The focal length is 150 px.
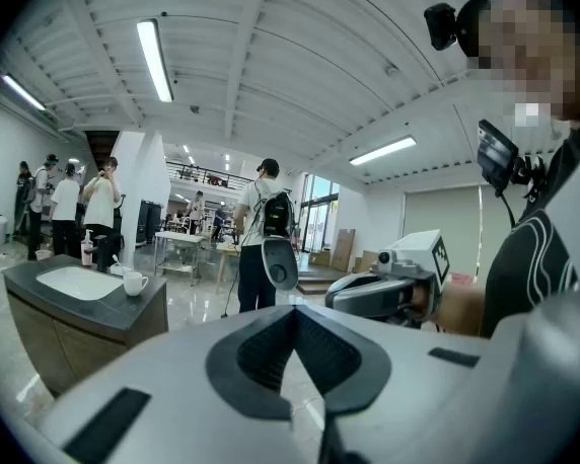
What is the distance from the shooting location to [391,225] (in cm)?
317.8

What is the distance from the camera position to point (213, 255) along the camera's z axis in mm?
2727

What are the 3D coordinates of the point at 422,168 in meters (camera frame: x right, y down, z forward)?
(2.724, -1.313, 2.431)

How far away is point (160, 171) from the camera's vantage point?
3.580 metres

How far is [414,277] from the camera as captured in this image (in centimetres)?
15.6

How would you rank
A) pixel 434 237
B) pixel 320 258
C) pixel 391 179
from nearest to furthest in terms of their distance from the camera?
1. pixel 434 237
2. pixel 391 179
3. pixel 320 258

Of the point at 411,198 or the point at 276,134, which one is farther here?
the point at 411,198

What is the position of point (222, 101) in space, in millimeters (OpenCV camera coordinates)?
(-928, -1788, 1624)

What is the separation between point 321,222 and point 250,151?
3.500 meters

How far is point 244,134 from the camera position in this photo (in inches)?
98.14

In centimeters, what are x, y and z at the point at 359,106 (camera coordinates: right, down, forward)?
(86.4, -157.1, 149.7)

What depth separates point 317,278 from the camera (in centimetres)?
321.3

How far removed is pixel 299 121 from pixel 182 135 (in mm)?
2073

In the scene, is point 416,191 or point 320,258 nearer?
point 416,191

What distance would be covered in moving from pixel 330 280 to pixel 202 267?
2.616 meters

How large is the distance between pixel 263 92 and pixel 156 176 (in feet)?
12.394

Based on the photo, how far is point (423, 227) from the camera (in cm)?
265.0

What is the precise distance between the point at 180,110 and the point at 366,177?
4148 mm

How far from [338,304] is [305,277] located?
3.166m

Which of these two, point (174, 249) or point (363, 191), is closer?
point (174, 249)

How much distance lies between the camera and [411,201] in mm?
2927

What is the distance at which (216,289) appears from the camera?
206.5 cm

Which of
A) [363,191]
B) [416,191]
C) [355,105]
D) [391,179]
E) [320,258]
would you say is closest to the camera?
[355,105]
